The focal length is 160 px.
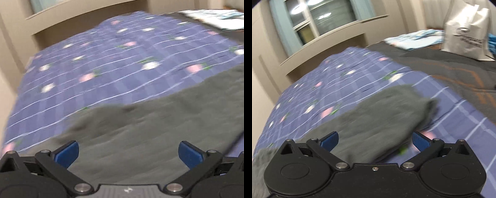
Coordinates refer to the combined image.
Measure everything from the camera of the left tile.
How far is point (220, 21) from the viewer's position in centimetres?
80.6

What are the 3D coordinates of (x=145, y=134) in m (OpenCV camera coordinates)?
(0.042, 0.064, 0.275)

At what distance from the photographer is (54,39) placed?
161.7cm

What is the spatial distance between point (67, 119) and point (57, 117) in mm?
41

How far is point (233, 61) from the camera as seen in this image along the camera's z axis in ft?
1.310

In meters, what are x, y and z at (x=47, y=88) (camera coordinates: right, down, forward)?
(-0.275, -0.041, 0.537)

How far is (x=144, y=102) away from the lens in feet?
1.045

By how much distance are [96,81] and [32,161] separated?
41.2 cm

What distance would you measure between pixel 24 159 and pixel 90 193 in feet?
0.183

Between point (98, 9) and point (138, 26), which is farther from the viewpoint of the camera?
point (98, 9)

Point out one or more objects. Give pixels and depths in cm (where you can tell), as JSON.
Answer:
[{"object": "beige window ledge", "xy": [96, 7]}, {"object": "grey plush towel", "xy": [169, 125], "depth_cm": 28.0}, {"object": "purple checked bedspread", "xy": [127, 63], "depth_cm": 53.6}]

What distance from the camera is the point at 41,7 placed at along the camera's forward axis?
4.965 feet

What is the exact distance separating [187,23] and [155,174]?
78.6 cm

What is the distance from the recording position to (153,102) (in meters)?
0.323

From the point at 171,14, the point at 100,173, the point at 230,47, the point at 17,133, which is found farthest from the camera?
the point at 171,14

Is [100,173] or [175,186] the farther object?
[100,173]

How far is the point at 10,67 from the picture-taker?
4.640 feet

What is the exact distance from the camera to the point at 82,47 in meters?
0.815
